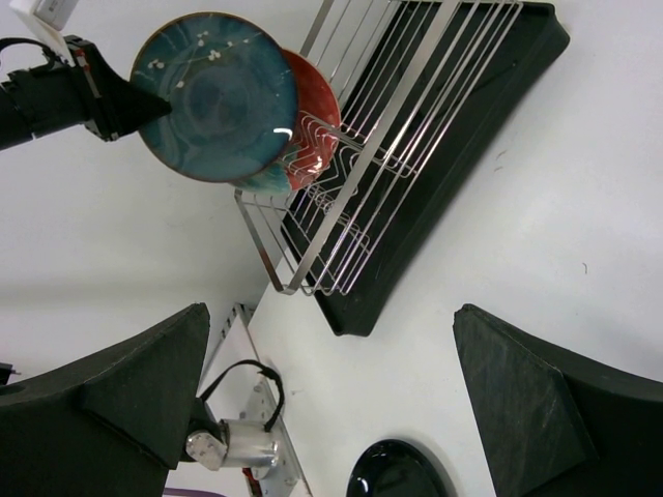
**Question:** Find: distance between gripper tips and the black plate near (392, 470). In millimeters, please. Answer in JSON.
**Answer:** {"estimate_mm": 346}

